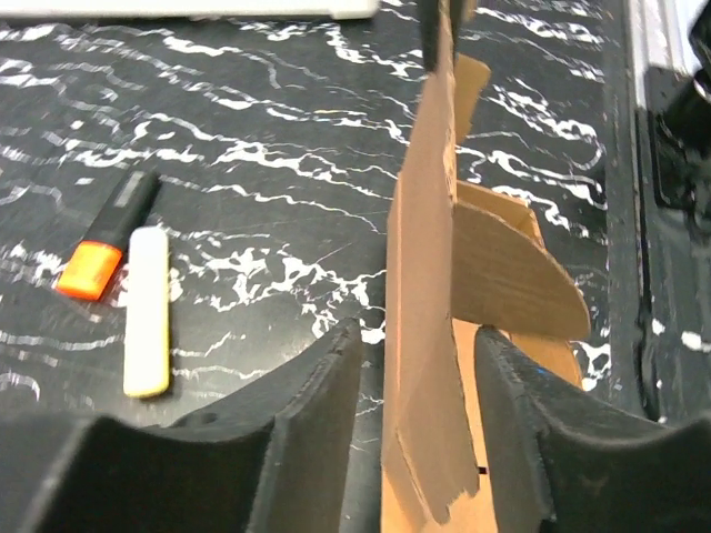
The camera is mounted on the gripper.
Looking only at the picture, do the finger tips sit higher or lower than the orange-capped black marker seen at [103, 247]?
lower
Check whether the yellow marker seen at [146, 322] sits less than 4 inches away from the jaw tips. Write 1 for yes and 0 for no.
0
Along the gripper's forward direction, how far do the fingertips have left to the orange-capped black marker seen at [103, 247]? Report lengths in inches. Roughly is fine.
5
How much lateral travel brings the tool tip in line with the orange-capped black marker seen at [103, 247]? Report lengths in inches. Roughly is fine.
8 left
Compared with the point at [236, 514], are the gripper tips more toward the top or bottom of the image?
top
